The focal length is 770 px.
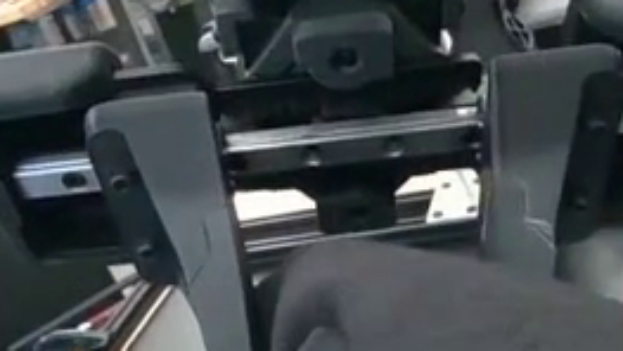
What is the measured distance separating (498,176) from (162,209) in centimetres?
7.3

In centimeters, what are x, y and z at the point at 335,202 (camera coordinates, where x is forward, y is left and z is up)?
(20.4, -0.6, -0.7)

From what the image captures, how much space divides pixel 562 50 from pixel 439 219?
1.736ft

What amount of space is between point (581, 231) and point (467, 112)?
0.042 metres

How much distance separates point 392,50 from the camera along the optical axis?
0.176 m

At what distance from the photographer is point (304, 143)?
0.186 meters

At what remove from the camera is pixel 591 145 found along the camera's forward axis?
0.578 feet

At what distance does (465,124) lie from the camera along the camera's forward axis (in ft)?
0.609

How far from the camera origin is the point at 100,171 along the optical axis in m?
0.174

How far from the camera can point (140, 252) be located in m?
0.191

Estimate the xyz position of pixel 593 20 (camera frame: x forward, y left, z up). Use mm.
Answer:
(173, -62, 34)

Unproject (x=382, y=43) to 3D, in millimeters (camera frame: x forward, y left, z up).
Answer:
(174, -16, 29)

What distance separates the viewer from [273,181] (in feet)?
0.650

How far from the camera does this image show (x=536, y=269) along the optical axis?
0.534ft

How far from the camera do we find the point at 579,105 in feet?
0.549
